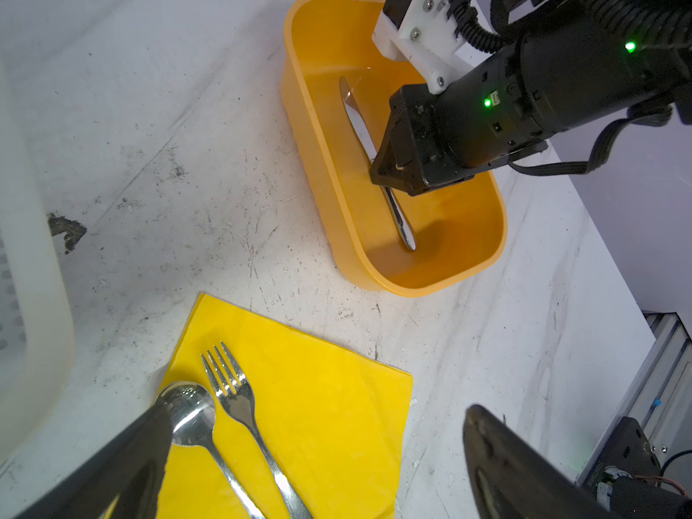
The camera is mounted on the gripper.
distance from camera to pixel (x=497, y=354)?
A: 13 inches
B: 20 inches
A
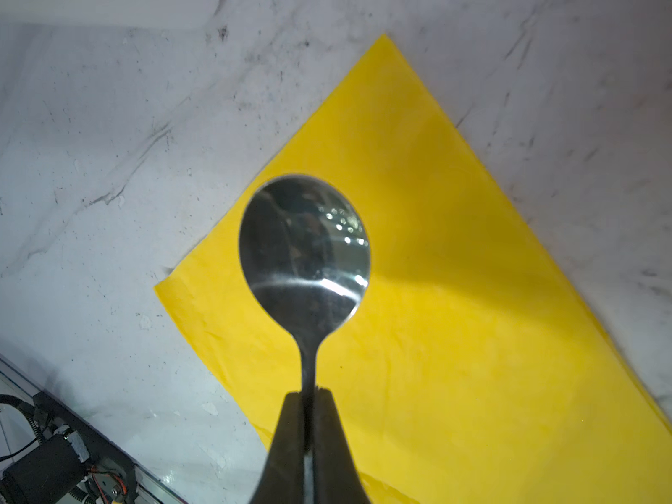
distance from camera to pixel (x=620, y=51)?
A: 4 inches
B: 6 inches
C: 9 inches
A
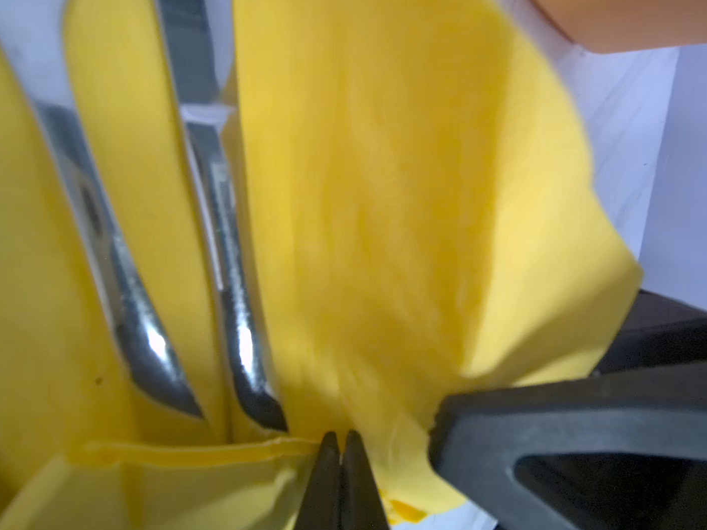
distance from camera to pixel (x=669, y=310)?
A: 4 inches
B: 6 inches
A
